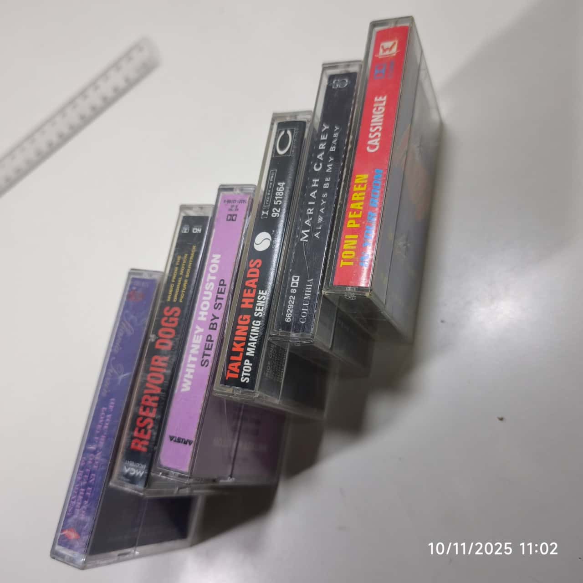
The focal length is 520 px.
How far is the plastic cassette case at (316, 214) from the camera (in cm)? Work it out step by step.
Opposite edges: (324, 63), (324, 356)
Real size ≈ 12.2 cm
Apparent size = 356 - 63 = 293 px
Distance from the camera = focal length * real size / apparent size = 520 * 12.2 / 293 = 21.7 cm
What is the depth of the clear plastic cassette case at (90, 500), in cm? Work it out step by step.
Opposite edges: (161, 272), (78, 568)
Real size ≈ 13.3 cm
Apparent size = sqrt((161 - 78)^2 + (568 - 272)^2) = 307 px
Distance from the camera = focal length * real size / apparent size = 520 * 13.3 / 307 = 22.5 cm
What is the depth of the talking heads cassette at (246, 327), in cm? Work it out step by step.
Opposite edges: (310, 111), (250, 404)
Real size ≈ 12.5 cm
Apparent size = sqrt((310 - 250)^2 + (404 - 111)^2) = 299 px
Distance from the camera = focal length * real size / apparent size = 520 * 12.5 / 299 = 21.7 cm
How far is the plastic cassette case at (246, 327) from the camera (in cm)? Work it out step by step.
Opposite edges: (308, 111), (248, 403)
Real size ≈ 12.5 cm
Apparent size = sqrt((308 - 248)^2 + (403 - 111)^2) = 298 px
Distance from the camera = focal length * real size / apparent size = 520 * 12.5 / 298 = 21.8 cm
